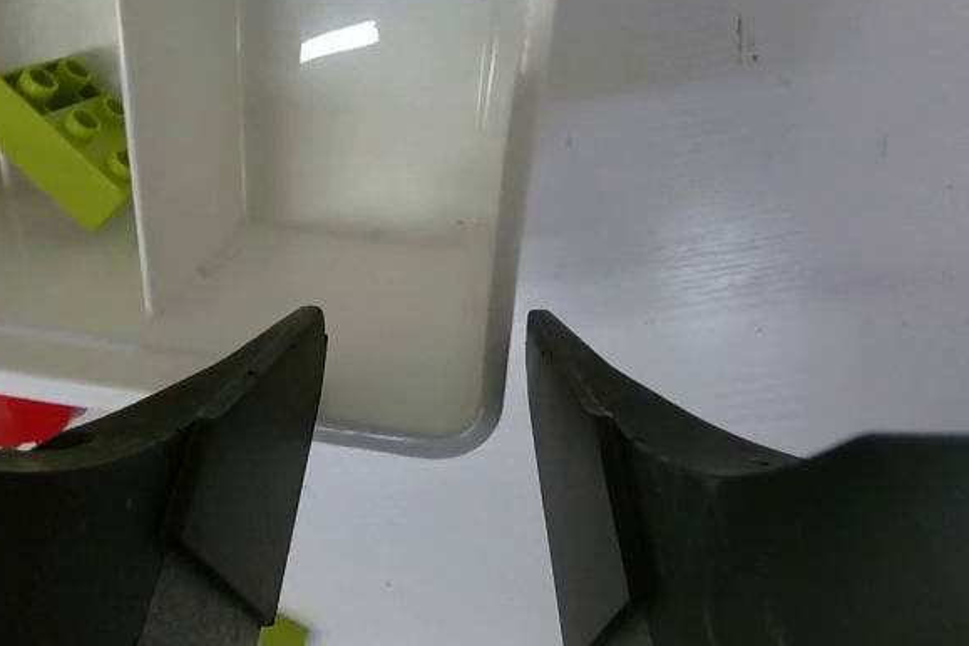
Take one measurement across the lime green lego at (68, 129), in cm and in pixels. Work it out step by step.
Physical size ≈ 3.3 cm
Edge pixels: (25, 173), (104, 93)
Size in pixels = √((104 - 25)² + (173 - 93)²) = 112 px
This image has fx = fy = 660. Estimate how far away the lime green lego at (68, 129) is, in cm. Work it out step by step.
Depth = focal length × physical size / size in pixels = 660 × 3.3 / 112 = 19.4 cm
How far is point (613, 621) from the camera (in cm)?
7.5
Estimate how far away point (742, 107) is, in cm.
19.5
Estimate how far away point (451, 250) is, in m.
0.216
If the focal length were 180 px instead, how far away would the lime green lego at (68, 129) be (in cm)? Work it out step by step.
Depth = focal length × physical size / size in pixels = 180 × 3.3 / 112 = 5.3 cm
